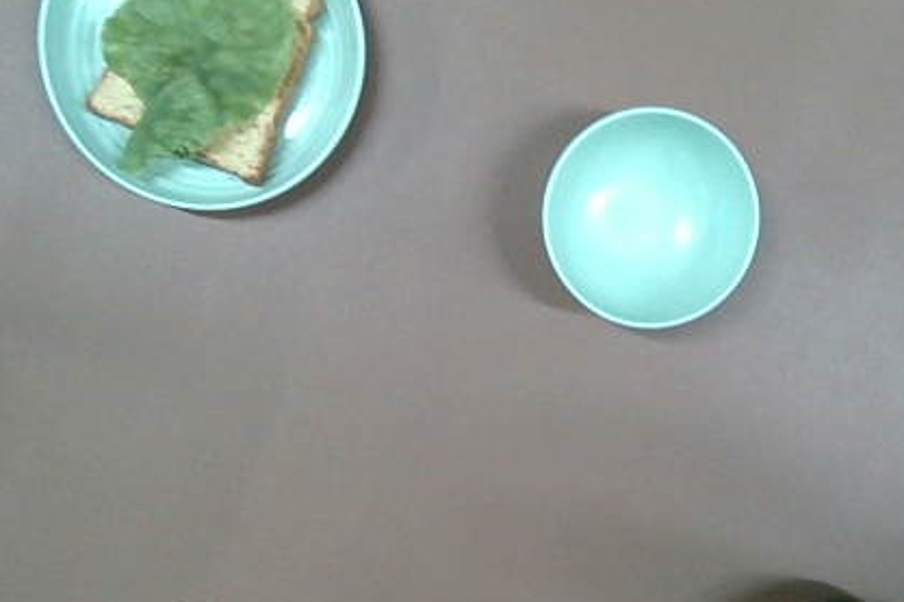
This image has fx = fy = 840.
Q1. Suppose the image is mirrored across its horizontal midline. Is the green bowl located at (651, 206) then right or left of centre?
A1. right

Q2. Should someone behind the camera, looking the same way, grab the green bowl located at (651, 206) with their right or left hand if they want to reach across their body?
A2. left

